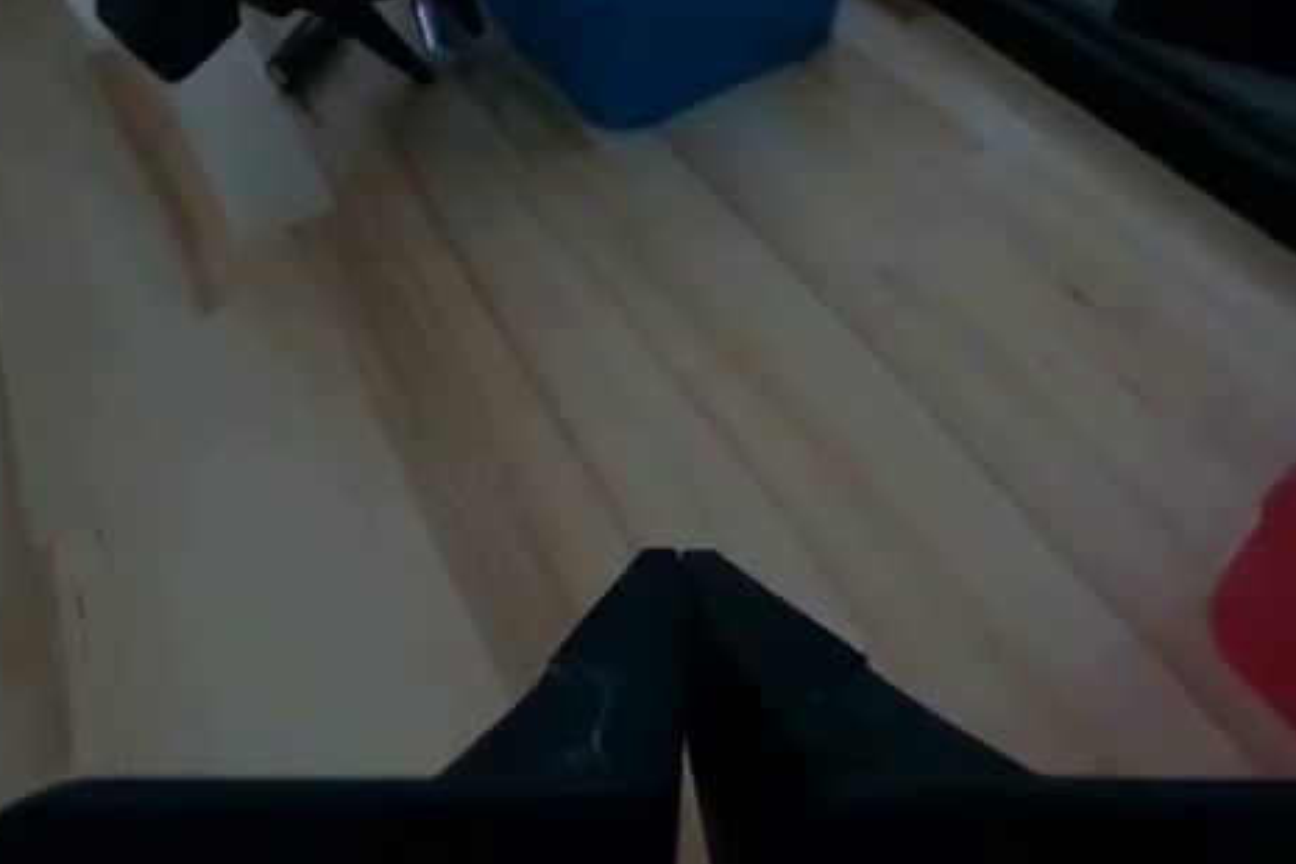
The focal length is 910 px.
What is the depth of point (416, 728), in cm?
23.1
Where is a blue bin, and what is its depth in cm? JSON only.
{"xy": [653, 12], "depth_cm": 30.6}
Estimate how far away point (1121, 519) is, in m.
0.236
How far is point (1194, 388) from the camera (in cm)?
25.5
